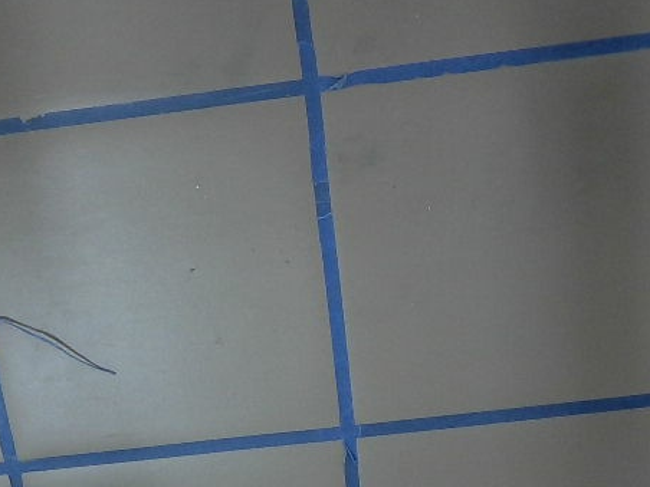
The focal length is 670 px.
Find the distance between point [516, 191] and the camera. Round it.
About 45 cm.

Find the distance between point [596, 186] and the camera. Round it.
About 45 cm.

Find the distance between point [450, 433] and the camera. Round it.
About 47 cm.

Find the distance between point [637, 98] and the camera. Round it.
About 44 cm.

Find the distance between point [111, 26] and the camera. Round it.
About 43 cm.

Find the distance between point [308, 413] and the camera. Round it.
About 47 cm.

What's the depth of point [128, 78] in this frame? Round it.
About 43 cm.

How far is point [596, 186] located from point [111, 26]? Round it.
About 33 cm.

